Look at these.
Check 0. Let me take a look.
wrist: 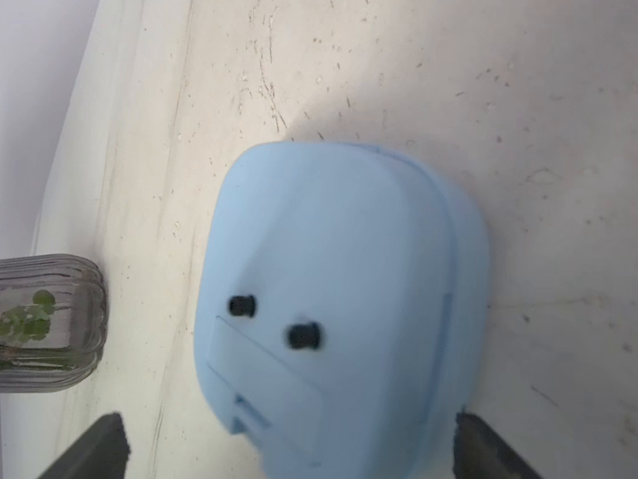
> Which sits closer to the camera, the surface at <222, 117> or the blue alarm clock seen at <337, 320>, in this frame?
the blue alarm clock seen at <337, 320>
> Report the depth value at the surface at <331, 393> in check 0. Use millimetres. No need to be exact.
105 millimetres
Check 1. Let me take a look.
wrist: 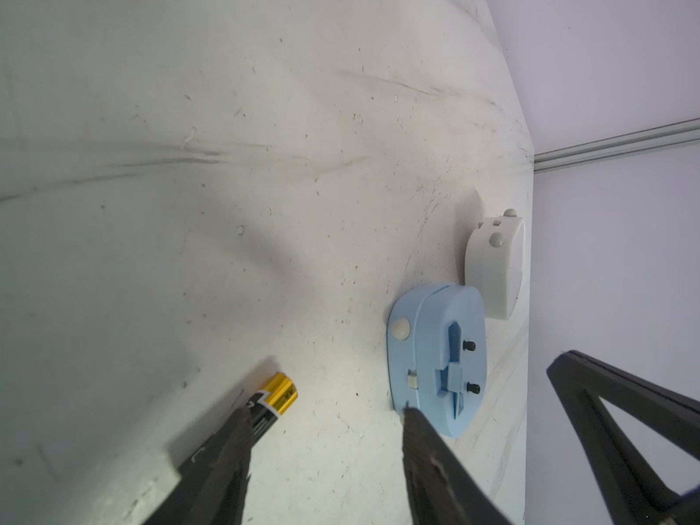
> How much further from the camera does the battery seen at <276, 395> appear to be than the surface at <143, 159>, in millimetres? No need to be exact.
28 millimetres
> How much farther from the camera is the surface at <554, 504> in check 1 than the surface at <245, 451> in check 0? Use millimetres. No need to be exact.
385 millimetres
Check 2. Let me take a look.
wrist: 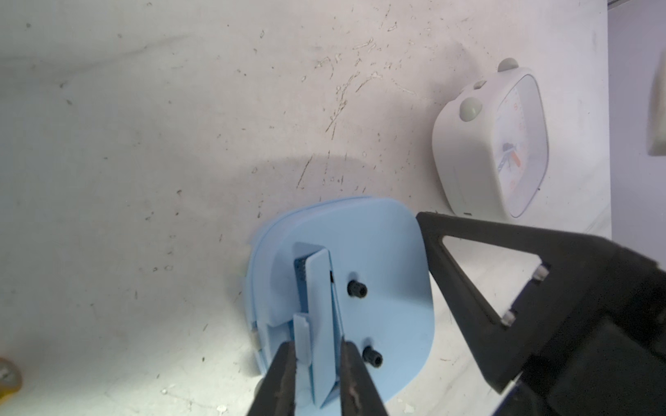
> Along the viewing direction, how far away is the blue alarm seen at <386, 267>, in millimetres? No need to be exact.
133 millimetres
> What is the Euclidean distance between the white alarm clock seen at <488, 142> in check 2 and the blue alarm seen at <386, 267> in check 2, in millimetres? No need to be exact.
99 millimetres
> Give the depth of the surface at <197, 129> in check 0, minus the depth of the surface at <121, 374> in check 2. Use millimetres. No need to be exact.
131 millimetres
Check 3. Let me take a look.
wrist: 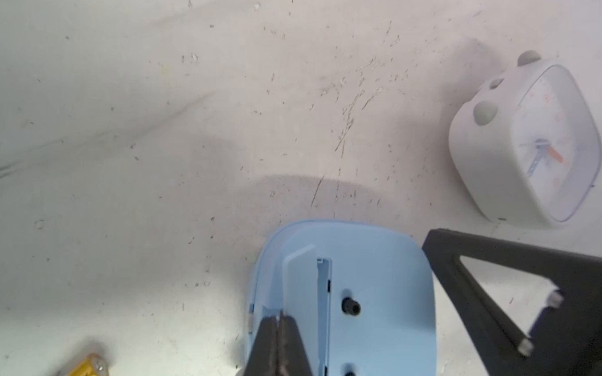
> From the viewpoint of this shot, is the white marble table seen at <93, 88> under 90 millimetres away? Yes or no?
no
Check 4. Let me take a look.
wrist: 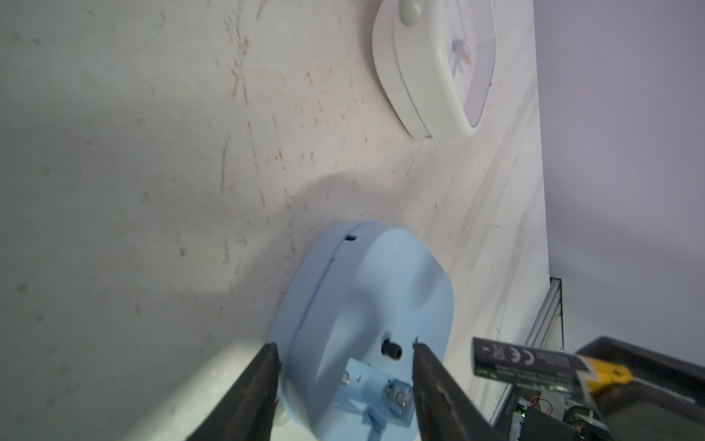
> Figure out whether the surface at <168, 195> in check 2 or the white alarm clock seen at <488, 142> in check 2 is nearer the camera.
the surface at <168, 195> in check 2
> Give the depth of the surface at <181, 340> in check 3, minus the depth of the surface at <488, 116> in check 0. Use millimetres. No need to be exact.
31 millimetres
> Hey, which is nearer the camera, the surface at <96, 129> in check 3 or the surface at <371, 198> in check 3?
the surface at <96, 129> in check 3
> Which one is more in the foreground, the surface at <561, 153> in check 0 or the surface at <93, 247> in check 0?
the surface at <561, 153> in check 0
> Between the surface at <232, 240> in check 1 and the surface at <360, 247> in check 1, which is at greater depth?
the surface at <360, 247> in check 1
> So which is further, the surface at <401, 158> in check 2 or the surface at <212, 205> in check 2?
the surface at <401, 158> in check 2
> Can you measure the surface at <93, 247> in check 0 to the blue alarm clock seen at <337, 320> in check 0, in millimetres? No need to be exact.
330 millimetres
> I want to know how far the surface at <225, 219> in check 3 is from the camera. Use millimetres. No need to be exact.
164 millimetres
